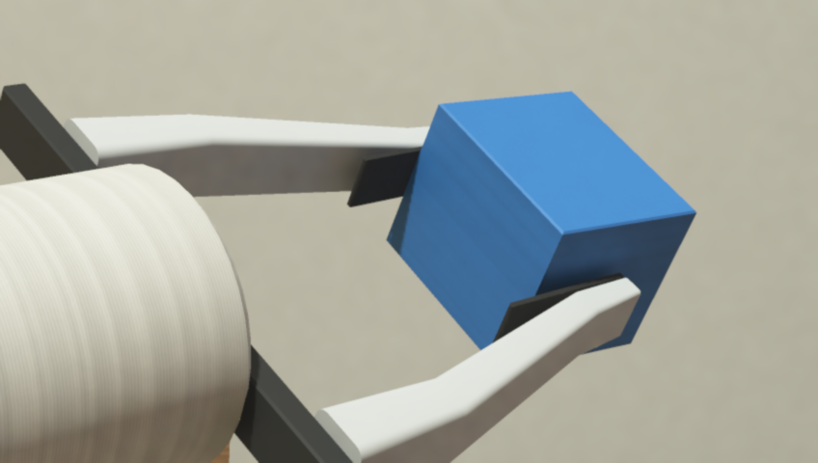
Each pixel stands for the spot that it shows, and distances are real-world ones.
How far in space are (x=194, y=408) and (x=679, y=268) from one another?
3.32m

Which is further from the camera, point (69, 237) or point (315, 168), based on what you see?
point (315, 168)

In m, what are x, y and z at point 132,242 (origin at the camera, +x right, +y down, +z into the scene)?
(-0.047, 0.002, 0.305)

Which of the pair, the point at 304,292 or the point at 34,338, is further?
the point at 304,292

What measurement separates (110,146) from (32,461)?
88mm

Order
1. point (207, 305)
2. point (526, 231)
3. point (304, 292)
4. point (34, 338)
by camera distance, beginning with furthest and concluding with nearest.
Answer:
point (304, 292)
point (526, 231)
point (207, 305)
point (34, 338)

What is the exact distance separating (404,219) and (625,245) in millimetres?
54

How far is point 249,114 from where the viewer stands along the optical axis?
3.27m

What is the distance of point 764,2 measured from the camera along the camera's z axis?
353.6 cm

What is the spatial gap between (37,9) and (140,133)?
2845 millimetres

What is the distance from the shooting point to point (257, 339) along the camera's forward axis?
3.34m

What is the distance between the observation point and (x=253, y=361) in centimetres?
32.4

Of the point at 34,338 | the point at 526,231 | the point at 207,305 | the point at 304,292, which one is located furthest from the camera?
the point at 304,292

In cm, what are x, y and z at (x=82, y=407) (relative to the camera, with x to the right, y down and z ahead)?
(-5.4, 2.9, 29.2)

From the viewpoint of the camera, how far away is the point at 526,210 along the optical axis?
0.38 metres

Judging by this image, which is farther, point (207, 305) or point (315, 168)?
point (315, 168)

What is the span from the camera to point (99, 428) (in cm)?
29.6

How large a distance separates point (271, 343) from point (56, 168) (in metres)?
3.01

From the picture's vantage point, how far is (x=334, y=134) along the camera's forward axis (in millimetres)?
393

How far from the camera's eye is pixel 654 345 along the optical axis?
11.788 feet

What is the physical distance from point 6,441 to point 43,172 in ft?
0.30

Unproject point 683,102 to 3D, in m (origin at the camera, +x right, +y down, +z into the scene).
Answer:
(0.543, -0.255, 3.521)

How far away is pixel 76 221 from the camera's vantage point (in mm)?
303
